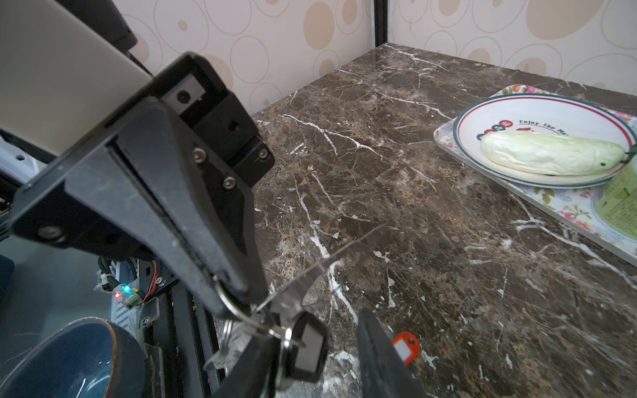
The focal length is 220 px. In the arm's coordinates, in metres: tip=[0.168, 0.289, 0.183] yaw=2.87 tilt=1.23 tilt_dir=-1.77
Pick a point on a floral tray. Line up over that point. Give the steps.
Floral tray: pixel (567, 205)
Going straight down, the gripper lands at: (316, 323)
Offset right in the image ≈ 0.278 m
Offset up in the image ≈ 0.147 m
Image right, in the arm's axes = (cos(yaw), sin(yaw)) = (cos(2.87), sin(2.87)) = (-0.963, 0.268)
Image up, in the arm's axes = (-sin(yaw), cos(yaw)) = (-0.268, -0.963)
Move = offset right · image right + offset up · image up = 0.278 · (-0.963, 0.268) + 0.147 · (-0.268, -0.963) = (-0.307, -0.067) m
Goal = tip + move = (0.168, 0.289) + (-0.307, -0.067) = (-0.139, 0.222) m
Distance to move = √((-0.307)² + (-0.067)²) = 0.314 m
Lined up before moving (within 0.02 m)? 0.314 ≥ 0.02, so no
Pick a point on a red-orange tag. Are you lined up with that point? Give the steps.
Red-orange tag: pixel (405, 343)
Going straight down, the gripper lands at: (316, 323)
Offset right in the image ≈ 0.053 m
Offset up in the image ≈ 0.024 m, after correcting for the viewing angle (in raw pixels, the point is below the landing spot)
Image right, in the arm's axes = (cos(yaw), sin(yaw)) = (cos(2.87), sin(2.87)) = (-0.963, 0.268)
Image up, in the arm's axes = (-sin(yaw), cos(yaw)) = (-0.268, -0.963)
Move = offset right · image right + offset up · image up = 0.053 · (-0.963, 0.268) + 0.024 · (-0.268, -0.963) = (-0.057, -0.009) m
Goal = tip + move = (0.168, 0.289) + (-0.057, -0.009) = (0.111, 0.280) m
Distance to move = √((-0.057)² + (-0.009)²) = 0.058 m
Lined up (within 0.02 m)? 0.058 ≥ 0.02, so no
